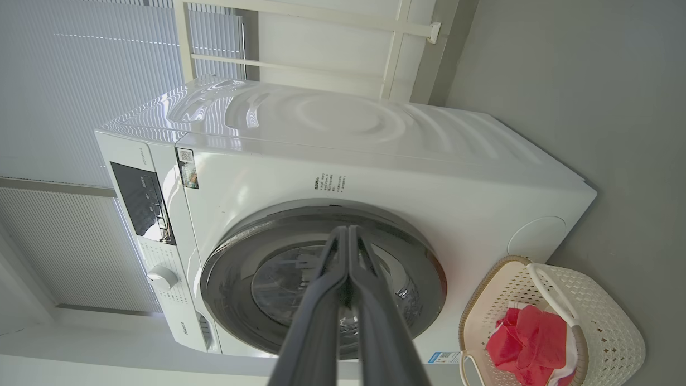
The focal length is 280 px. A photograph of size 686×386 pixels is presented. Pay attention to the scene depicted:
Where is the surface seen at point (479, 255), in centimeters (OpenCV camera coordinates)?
(25.5, 11.7, 51.0)

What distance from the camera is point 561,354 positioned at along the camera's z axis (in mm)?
364

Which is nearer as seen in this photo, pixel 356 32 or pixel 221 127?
pixel 221 127

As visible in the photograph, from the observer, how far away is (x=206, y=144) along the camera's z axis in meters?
0.408

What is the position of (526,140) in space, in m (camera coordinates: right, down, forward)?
(0.433, -0.125, 0.659)

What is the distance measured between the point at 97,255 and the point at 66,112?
0.910 m

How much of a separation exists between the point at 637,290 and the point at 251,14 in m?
1.458

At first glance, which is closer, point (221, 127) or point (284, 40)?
point (221, 127)

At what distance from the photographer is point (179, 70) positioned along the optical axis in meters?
1.260

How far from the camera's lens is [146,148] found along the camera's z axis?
15.70 inches

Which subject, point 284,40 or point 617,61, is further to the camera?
point 284,40

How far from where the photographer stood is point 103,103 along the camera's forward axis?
4.338 feet

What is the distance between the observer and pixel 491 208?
0.458m

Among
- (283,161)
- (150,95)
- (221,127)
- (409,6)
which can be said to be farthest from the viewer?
(150,95)

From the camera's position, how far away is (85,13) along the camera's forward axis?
1145 millimetres

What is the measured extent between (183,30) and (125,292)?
1.804m

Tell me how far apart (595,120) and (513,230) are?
27.0 cm

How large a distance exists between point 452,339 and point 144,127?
30.57 inches

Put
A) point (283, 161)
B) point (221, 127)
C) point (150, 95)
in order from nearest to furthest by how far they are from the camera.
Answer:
point (283, 161), point (221, 127), point (150, 95)

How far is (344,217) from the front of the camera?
414 mm

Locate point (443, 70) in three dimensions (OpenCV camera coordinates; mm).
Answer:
(389, -476, 1106)

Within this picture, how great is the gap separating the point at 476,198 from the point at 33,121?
1999 millimetres

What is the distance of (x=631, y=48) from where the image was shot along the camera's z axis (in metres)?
0.458
